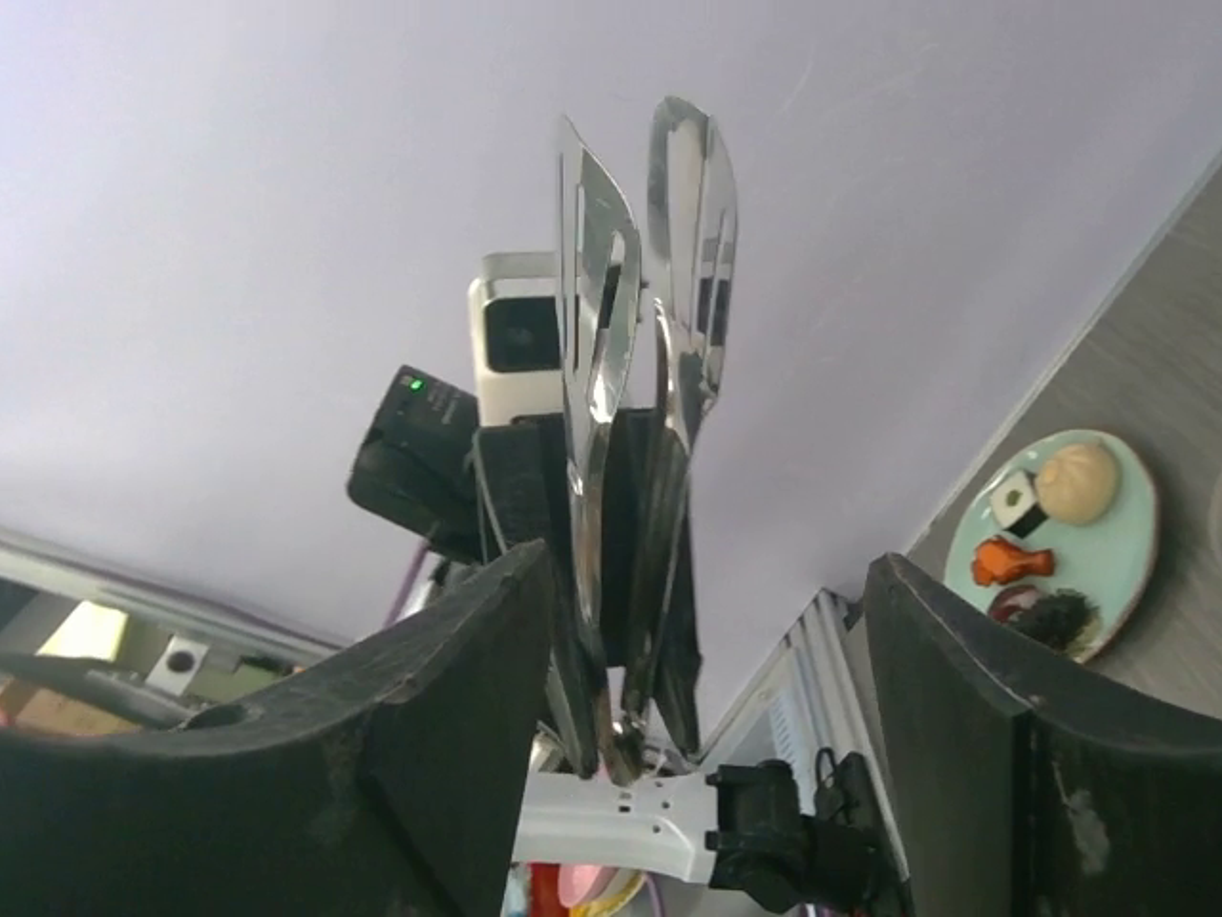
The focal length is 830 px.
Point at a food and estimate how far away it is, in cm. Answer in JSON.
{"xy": [1079, 482], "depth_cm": 56.5}
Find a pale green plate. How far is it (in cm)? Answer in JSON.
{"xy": [1106, 549], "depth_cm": 56.0}
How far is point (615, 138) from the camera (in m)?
0.649
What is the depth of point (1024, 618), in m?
0.579
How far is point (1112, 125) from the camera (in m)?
0.669
